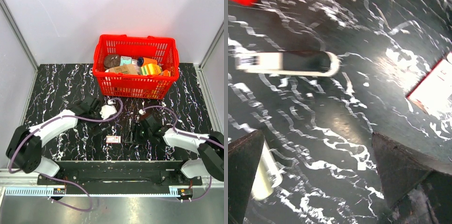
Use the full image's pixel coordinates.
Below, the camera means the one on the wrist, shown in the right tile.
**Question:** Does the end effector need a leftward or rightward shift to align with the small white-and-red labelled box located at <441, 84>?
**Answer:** right

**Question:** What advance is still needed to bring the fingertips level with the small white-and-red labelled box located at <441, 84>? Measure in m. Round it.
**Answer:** 0.11m

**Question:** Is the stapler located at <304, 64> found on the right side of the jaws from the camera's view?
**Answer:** no

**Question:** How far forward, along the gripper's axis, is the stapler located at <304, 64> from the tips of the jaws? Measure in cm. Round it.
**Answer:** 12cm

